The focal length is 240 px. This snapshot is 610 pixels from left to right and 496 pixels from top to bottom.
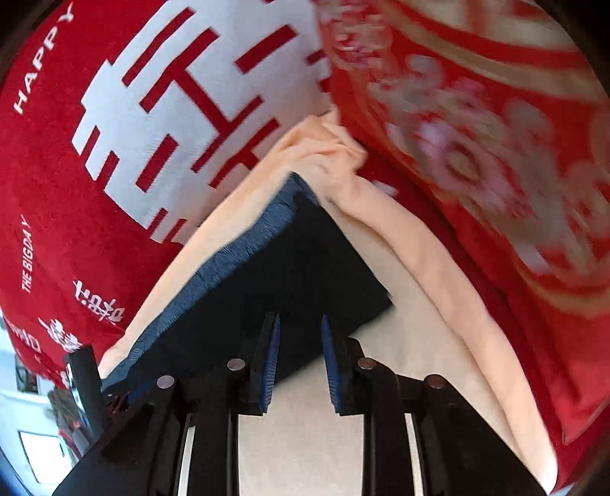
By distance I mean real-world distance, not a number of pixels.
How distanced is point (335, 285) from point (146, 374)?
1.147ft

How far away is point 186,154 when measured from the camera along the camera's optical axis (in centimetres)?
22.8

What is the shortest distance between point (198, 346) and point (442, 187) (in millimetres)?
271

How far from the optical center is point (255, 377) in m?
0.072

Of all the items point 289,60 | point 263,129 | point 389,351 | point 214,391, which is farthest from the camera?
point 263,129

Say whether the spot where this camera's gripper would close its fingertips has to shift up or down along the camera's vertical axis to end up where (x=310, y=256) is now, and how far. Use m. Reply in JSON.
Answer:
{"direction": "up", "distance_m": 0.038}

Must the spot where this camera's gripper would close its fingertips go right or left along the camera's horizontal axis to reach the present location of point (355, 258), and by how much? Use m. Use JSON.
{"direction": "right", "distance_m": 0.040}

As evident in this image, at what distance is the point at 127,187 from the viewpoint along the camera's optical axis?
227mm

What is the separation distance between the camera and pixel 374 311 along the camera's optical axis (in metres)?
0.157

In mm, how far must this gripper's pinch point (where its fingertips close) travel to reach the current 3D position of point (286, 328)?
57

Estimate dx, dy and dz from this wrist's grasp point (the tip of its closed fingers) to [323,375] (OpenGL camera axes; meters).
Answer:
(0.016, -0.052, -0.032)

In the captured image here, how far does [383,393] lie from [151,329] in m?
0.366

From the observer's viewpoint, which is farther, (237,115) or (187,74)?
(237,115)

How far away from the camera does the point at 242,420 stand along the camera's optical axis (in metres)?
0.184

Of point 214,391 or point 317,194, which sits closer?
point 214,391

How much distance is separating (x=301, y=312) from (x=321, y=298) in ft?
0.066

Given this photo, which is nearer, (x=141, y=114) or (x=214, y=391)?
(x=214, y=391)

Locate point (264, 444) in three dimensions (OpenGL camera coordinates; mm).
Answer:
(-33, -172, -164)

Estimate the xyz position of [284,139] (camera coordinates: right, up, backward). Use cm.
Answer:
(-1.9, 14.4, -26.1)

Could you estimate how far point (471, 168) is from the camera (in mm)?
78

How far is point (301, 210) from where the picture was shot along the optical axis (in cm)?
20.4

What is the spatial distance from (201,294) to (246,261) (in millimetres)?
77

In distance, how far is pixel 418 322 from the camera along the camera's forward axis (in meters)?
0.140

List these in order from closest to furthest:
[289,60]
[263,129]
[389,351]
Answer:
1. [389,351]
2. [289,60]
3. [263,129]

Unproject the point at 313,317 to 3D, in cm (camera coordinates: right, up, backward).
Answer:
(1.0, -4.5, -17.3)

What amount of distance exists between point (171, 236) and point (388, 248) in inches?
11.60

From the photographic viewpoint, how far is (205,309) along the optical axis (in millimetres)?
243
